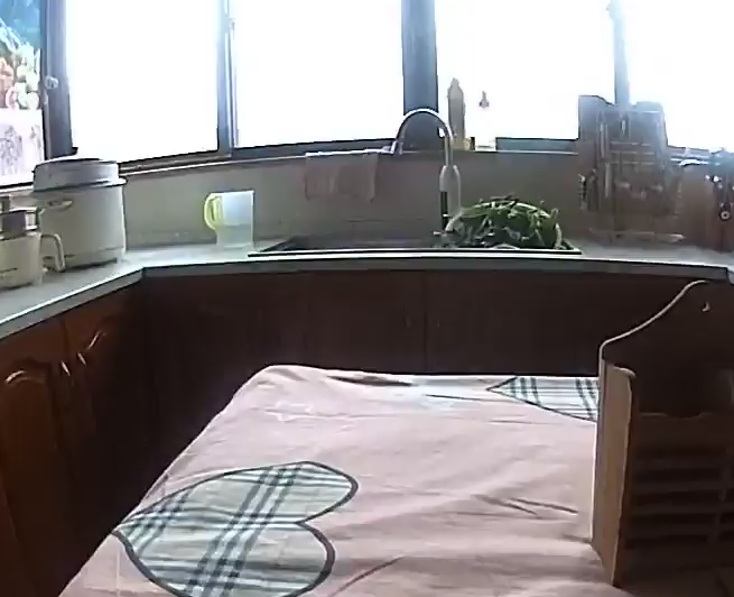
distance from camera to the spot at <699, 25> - 2.1 m
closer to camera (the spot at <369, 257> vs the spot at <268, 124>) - the spot at <369, 257>
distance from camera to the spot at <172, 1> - 2.3 m
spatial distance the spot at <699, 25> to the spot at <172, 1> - 1.9 m
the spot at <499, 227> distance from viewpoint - 1.8 m
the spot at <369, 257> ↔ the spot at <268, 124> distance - 1.0 m
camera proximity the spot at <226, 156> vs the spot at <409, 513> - the spot at <409, 513>
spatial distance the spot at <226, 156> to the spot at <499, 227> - 1.1 m
